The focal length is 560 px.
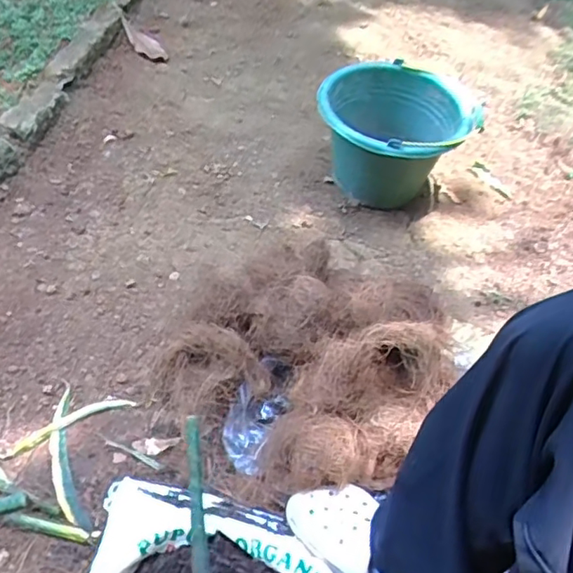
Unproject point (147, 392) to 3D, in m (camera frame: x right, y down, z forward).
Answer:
(-0.201, 0.154, 0.812)

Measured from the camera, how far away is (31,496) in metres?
0.701

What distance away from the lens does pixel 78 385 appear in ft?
2.716

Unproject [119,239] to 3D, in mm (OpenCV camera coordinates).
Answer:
(-307, -86, 1026)

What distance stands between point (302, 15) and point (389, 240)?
0.843 metres

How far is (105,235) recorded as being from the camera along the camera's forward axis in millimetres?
1030

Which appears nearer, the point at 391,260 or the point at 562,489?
the point at 562,489

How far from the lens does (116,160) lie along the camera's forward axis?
3.885ft

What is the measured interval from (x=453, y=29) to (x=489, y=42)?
11.4 centimetres

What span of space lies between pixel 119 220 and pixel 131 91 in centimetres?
43.0

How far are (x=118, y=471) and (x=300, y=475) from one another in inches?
9.67

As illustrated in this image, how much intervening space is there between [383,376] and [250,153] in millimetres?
671

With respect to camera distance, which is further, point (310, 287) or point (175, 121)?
point (175, 121)

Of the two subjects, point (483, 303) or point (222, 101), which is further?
point (222, 101)

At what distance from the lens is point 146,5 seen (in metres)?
1.499

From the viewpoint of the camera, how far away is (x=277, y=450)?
710 mm

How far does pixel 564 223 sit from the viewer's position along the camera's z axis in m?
1.180

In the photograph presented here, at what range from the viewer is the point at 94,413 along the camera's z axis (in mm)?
785

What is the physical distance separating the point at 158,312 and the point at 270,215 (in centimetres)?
32.4

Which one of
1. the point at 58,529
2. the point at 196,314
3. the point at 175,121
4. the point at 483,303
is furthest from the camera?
the point at 175,121

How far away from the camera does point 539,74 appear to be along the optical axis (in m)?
1.624

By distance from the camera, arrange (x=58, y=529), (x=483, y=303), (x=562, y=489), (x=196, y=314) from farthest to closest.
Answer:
(x=483, y=303)
(x=196, y=314)
(x=58, y=529)
(x=562, y=489)

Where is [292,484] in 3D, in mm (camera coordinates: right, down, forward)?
(7, 241, 682)
